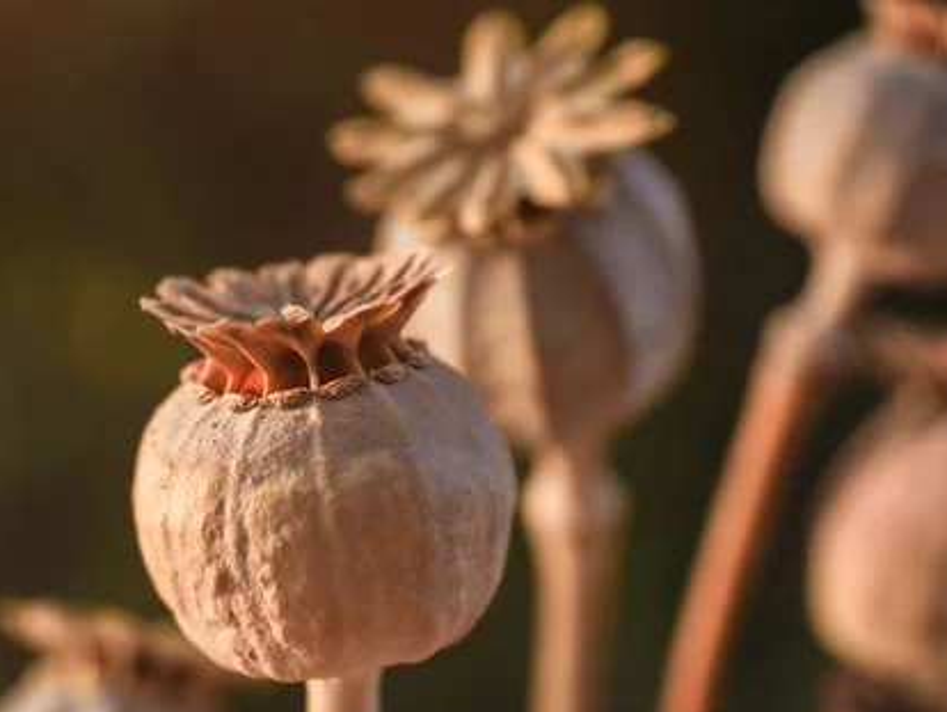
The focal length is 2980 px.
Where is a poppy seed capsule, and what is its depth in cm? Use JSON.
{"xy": [321, 475], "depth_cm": 28.4}
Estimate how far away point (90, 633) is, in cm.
38.4
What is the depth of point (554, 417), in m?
0.376
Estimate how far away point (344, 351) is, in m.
0.291
